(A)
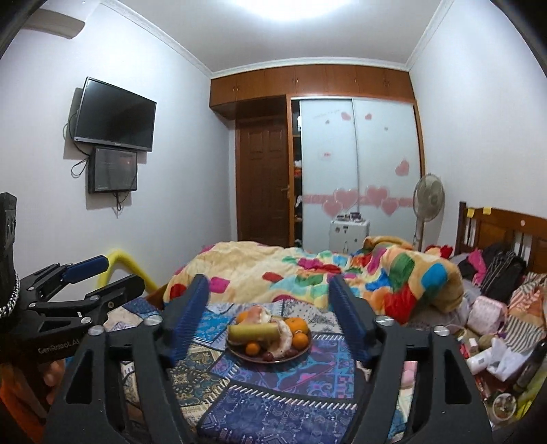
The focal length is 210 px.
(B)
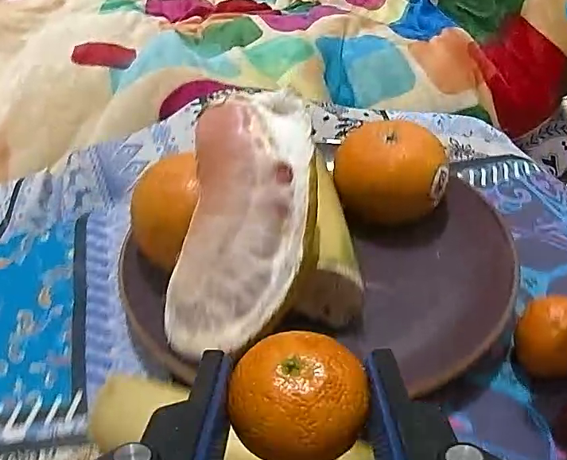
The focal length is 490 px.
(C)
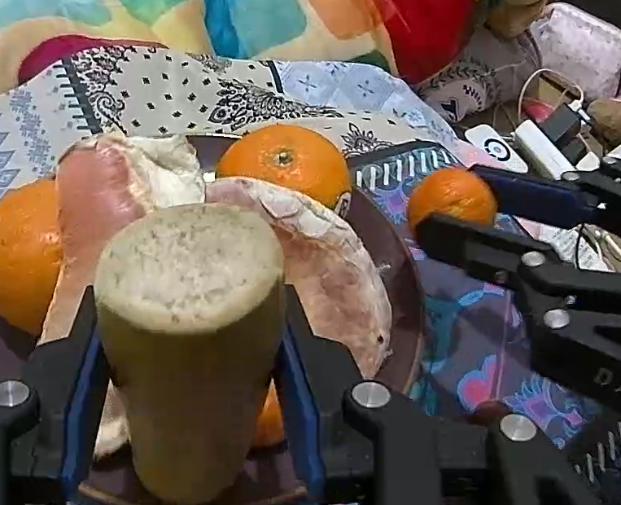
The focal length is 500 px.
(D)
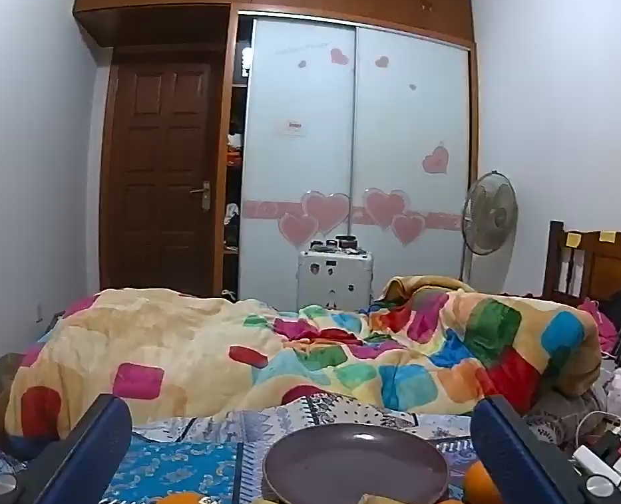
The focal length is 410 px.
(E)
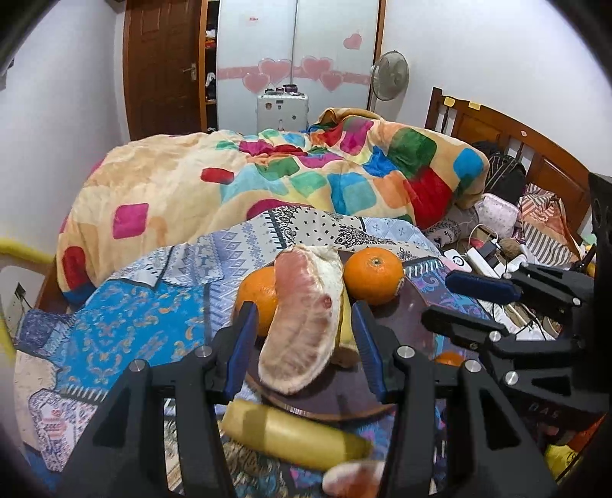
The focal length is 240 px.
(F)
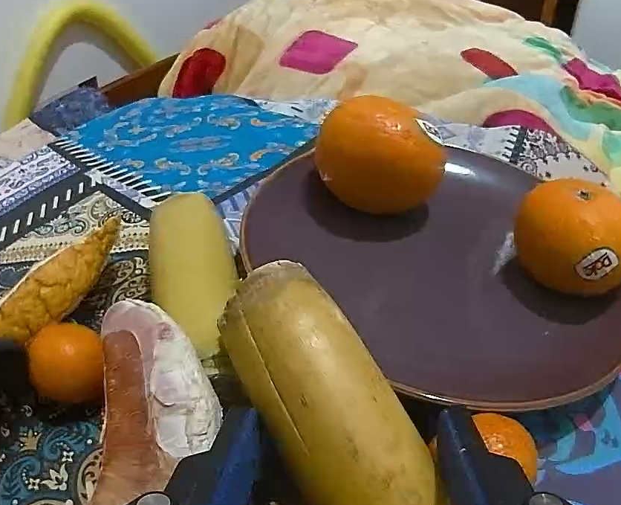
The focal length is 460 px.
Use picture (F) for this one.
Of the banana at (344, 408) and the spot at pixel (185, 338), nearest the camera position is the banana at (344, 408).
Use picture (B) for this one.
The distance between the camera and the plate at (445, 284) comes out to 23cm.
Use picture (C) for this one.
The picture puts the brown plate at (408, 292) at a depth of 22cm.
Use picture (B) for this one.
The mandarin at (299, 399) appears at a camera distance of 10cm.
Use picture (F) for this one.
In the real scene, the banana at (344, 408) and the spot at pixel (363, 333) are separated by 7cm, point to point.
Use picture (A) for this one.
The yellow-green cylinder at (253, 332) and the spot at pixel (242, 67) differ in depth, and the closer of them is the yellow-green cylinder at (253, 332).
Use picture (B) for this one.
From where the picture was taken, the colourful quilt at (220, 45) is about 62cm away.
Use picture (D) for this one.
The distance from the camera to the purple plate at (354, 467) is 41cm.
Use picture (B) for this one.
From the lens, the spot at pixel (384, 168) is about 24cm away.
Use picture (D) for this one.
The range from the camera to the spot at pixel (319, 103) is 226cm.
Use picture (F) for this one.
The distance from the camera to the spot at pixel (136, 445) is 11cm.
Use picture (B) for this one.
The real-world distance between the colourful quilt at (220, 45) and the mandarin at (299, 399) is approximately 60cm.
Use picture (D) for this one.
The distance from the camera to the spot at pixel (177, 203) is 274cm.
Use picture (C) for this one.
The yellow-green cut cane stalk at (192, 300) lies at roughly 9cm from the camera.
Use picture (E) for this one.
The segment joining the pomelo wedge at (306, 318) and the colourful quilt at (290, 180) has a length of 44cm.
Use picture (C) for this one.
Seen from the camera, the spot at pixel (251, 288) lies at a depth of 9cm.
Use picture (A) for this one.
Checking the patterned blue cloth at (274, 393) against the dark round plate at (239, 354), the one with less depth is the patterned blue cloth.
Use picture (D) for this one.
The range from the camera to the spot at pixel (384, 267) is 238cm.
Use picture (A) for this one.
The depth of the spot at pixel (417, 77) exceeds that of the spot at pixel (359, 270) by 36cm.
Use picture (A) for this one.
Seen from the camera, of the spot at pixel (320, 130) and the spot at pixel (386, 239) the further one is the spot at pixel (320, 130).
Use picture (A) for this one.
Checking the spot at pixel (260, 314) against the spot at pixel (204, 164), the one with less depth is the spot at pixel (260, 314).
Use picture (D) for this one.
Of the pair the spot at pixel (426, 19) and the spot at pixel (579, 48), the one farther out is the spot at pixel (426, 19).
